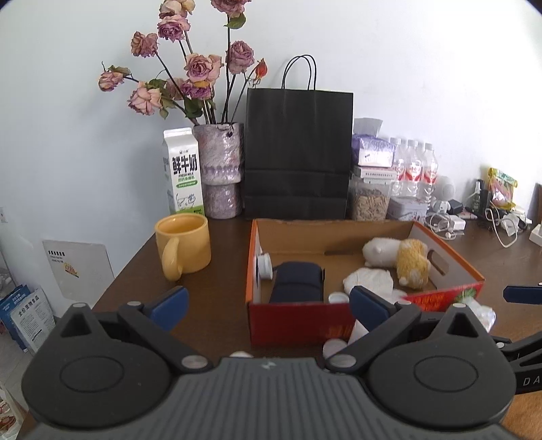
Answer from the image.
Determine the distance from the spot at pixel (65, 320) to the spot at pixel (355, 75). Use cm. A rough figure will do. Approximately 76 centimeters
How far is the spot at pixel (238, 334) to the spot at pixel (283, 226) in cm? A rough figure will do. Approximately 22 centimeters
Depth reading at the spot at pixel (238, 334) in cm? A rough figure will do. Approximately 29 centimeters
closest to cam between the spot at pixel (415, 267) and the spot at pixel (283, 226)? The spot at pixel (415, 267)
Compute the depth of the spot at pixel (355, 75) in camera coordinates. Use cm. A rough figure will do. Approximately 58 centimeters
